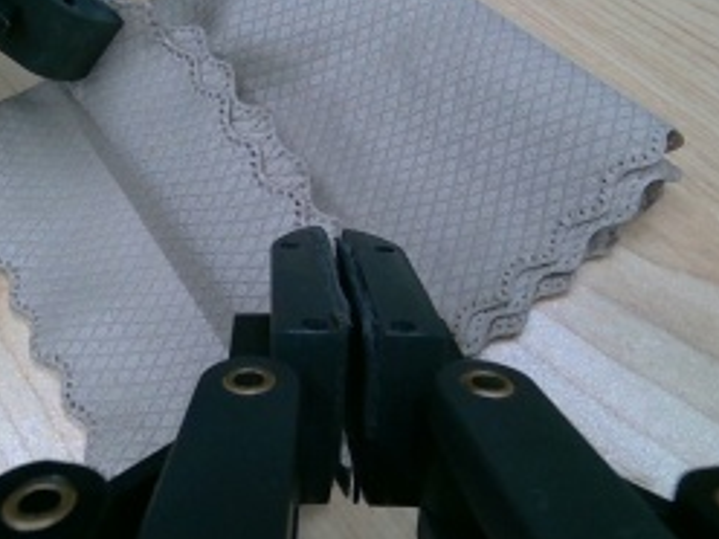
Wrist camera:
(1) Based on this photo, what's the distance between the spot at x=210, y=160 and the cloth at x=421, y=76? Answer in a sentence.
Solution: That's roughly 56 millimeters.
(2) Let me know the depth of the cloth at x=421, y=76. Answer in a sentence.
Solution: It's about 148 millimeters away.
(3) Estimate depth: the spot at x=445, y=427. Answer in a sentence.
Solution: Its depth is about 67 millimeters.
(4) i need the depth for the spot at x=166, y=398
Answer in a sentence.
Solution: I'd estimate 108 millimeters.
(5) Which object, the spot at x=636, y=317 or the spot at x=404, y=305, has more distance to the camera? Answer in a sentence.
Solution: I think the spot at x=636, y=317.
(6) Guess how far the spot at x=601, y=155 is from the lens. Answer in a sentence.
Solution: I'd say 138 millimeters.
